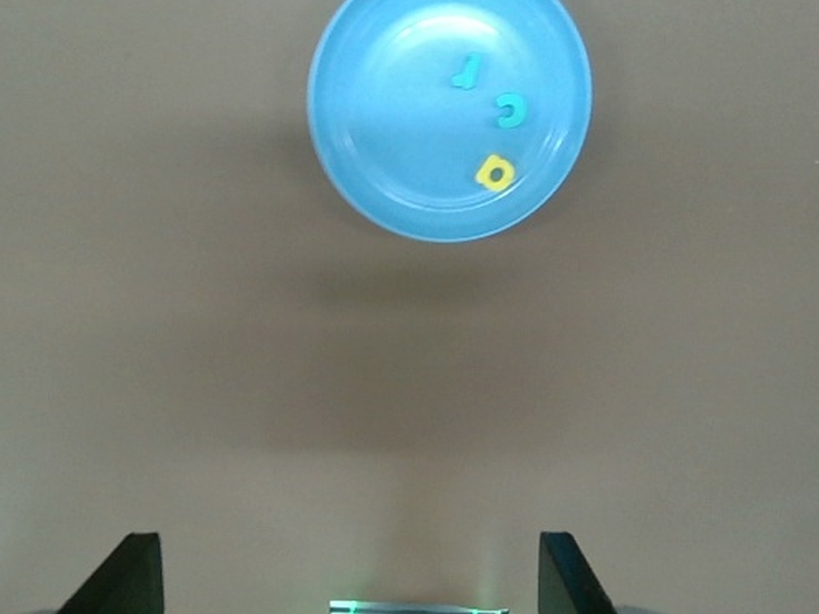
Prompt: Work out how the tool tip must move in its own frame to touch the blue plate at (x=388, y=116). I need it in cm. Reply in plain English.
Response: 0.7 cm to the right, 17.3 cm up and 32.2 cm forward to reach the blue plate at (x=388, y=116).

